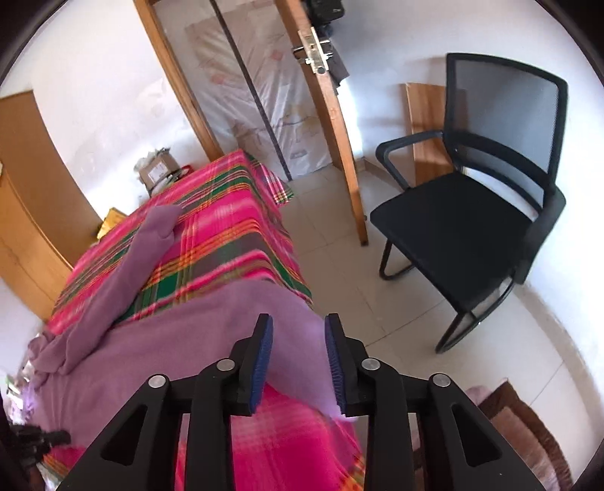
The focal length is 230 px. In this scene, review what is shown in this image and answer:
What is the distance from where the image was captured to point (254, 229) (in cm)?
26.8

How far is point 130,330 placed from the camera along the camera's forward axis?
20.3cm

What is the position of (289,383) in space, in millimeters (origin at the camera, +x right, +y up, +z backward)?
(-8, -79, -134)

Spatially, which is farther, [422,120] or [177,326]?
[422,120]

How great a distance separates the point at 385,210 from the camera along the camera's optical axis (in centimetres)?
67.1

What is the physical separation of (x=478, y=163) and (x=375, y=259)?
0.64 metres

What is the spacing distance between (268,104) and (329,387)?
1784 millimetres

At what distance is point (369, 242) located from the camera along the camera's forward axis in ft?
3.76

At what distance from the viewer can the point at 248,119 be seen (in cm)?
144.9

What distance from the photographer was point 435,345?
2.328ft

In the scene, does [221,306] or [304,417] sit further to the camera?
[221,306]

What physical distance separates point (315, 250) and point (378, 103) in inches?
35.91

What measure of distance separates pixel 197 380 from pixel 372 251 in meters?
1.10

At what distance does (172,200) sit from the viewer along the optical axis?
0.48m

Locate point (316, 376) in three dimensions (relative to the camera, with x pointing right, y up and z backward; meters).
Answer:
(0.010, -0.076, -0.139)

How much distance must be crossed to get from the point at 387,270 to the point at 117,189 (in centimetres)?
172.5

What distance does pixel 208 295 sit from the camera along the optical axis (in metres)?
0.20

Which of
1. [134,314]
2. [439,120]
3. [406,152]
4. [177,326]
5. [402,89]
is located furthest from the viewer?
[406,152]

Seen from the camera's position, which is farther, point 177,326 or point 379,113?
point 379,113

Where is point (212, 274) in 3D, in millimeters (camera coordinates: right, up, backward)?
(-94, -16, -233)

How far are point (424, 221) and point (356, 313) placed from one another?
0.48m

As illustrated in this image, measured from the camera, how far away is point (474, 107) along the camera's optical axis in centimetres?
47.4

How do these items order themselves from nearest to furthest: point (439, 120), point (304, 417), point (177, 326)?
1. point (304, 417)
2. point (177, 326)
3. point (439, 120)
